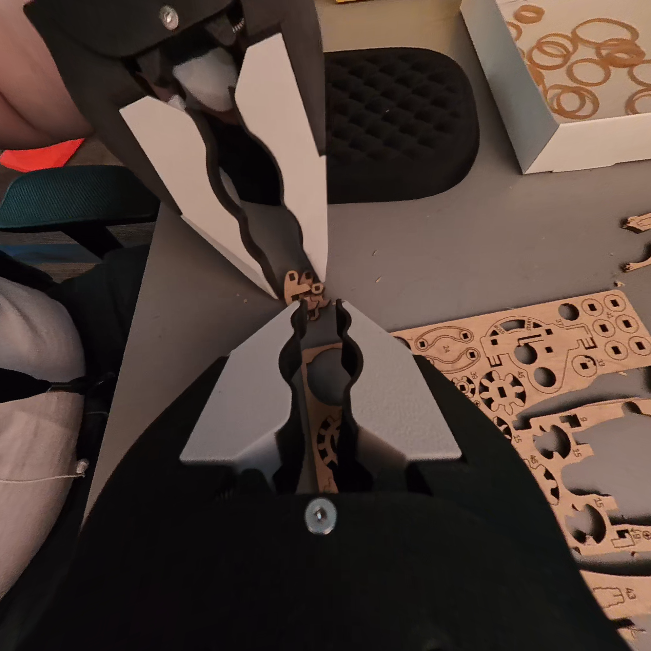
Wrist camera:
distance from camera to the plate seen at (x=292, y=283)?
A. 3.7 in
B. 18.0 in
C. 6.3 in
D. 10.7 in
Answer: C
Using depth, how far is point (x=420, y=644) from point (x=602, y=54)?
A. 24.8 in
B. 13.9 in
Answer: B
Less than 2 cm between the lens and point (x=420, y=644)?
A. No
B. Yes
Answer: A
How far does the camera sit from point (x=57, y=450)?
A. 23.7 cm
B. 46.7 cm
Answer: A
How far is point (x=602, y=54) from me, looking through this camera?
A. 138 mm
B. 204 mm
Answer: B
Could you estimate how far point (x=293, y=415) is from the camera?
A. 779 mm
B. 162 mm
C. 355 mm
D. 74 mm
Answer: D
